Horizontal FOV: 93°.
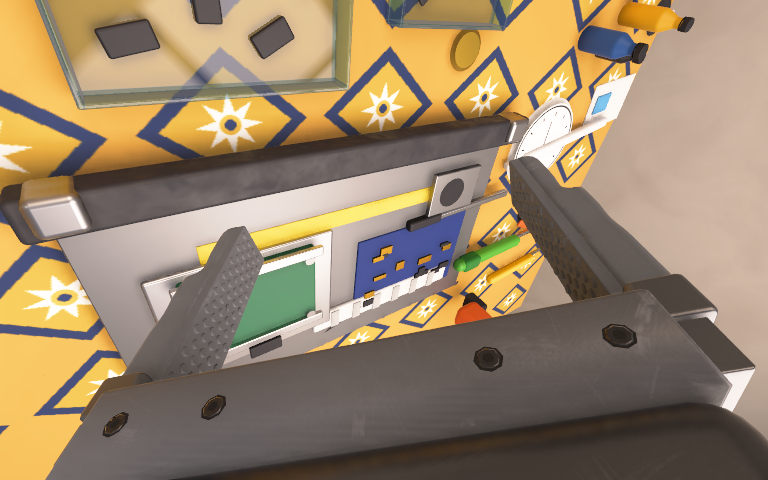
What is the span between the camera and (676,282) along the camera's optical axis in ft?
0.250

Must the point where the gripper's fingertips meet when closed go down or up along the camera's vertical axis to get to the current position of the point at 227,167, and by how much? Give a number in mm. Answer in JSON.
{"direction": "up", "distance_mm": 80}

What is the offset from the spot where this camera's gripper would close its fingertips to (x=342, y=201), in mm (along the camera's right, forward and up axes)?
(-70, 490, 57)

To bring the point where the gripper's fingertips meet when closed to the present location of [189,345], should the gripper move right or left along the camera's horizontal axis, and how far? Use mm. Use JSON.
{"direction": "left", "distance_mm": 54}

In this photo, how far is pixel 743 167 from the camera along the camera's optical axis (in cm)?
171.2

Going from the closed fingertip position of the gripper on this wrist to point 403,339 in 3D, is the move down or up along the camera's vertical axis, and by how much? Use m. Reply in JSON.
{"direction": "down", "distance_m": 0.030}

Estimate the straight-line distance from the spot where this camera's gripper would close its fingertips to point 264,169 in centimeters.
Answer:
37.2

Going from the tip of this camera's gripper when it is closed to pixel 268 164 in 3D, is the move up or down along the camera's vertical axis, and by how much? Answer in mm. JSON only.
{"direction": "up", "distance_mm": 89}

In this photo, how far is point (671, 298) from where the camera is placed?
0.241 ft

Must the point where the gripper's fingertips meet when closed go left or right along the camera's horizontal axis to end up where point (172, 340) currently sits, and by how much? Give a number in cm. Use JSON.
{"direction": "left", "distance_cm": 5.8}

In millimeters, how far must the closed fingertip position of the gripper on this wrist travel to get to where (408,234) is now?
643

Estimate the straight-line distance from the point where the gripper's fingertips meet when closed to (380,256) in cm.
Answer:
62.0

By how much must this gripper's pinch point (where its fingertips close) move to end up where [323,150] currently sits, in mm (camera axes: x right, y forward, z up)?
(-84, 369, 117)

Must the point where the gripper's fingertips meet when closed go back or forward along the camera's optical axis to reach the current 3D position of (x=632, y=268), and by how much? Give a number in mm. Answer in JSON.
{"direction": "back", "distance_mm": 71}

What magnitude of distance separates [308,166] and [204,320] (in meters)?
0.425

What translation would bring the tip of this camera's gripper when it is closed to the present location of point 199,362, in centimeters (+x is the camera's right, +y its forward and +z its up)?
(-5.3, -4.4, -4.8)

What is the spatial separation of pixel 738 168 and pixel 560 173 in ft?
4.326

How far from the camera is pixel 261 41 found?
43.6 cm

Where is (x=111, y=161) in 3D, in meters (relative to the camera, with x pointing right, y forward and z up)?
(-0.321, 0.429, 0.092)

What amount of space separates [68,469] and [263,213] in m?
0.525
